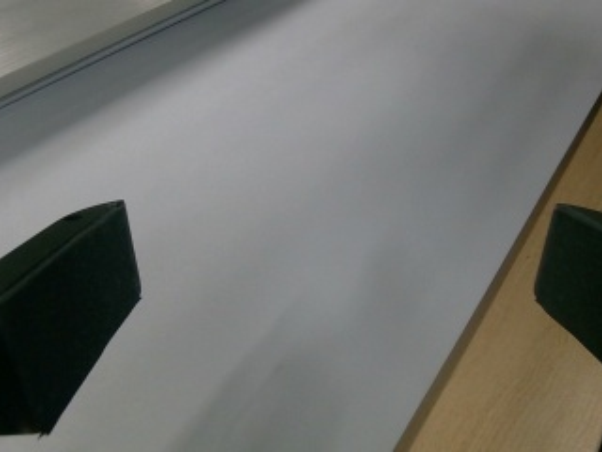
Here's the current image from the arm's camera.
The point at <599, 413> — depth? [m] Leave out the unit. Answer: 0.151
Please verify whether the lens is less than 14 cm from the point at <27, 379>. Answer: yes
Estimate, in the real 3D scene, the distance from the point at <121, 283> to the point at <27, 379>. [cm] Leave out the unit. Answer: 2.7
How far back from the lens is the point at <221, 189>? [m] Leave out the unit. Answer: 0.193
